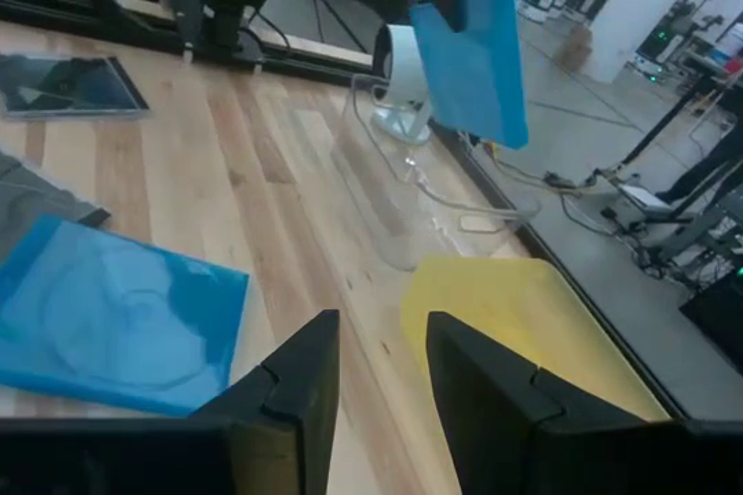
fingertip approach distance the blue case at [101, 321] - 18.2 centimeters
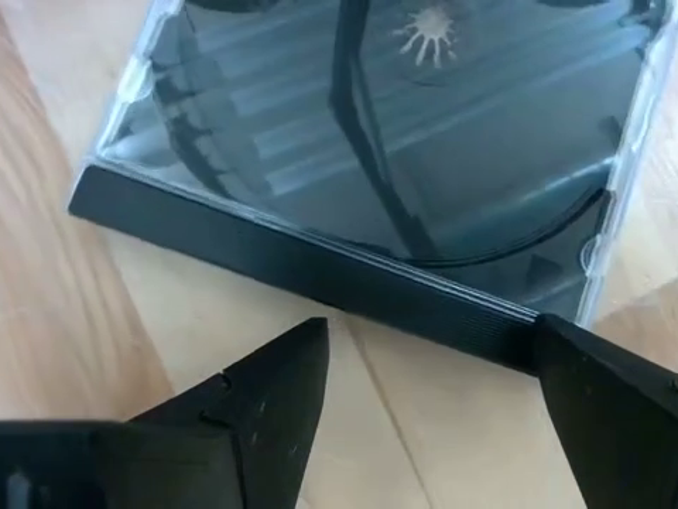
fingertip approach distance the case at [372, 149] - 2.0 centimeters
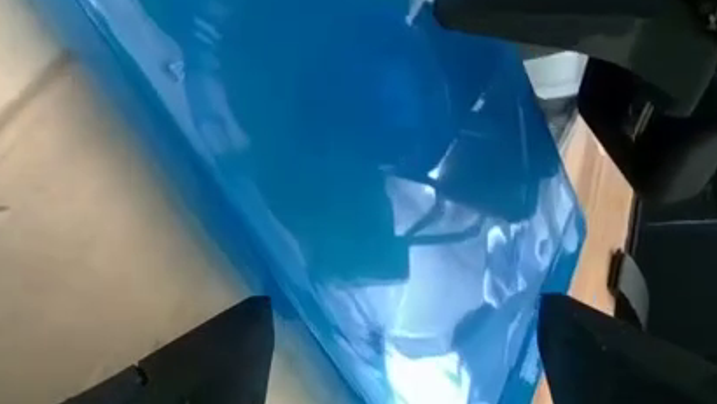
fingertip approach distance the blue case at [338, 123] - 4.8 centimeters
